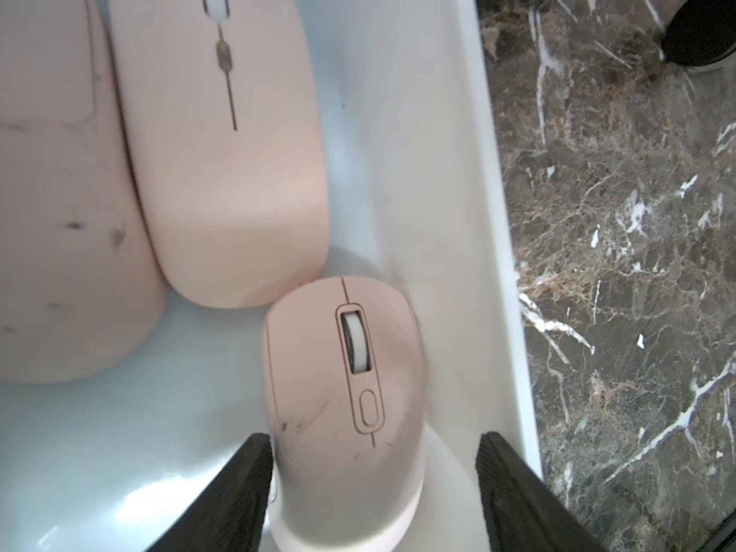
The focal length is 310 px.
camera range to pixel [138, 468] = 108 millimeters
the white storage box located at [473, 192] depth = 84 millimeters
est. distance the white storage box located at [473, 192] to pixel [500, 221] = 10 millimeters
